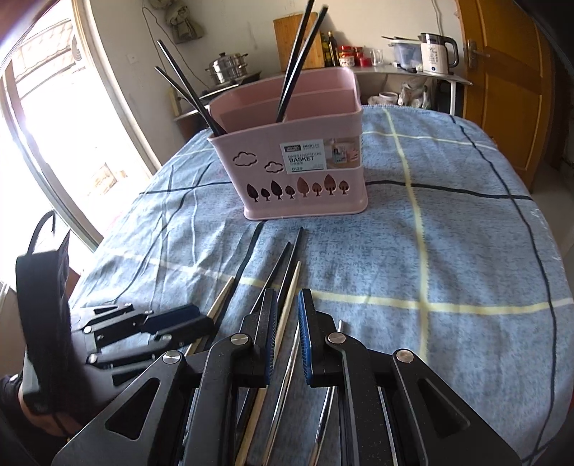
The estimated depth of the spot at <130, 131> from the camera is 102.4 centimetres.
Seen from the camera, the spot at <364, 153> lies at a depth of 29.4 centimetres.
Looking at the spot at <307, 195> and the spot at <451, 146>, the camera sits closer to the spot at <307, 195>.
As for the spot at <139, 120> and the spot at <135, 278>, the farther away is the spot at <139, 120>.
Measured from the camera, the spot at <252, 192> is 23.5 centimetres away.
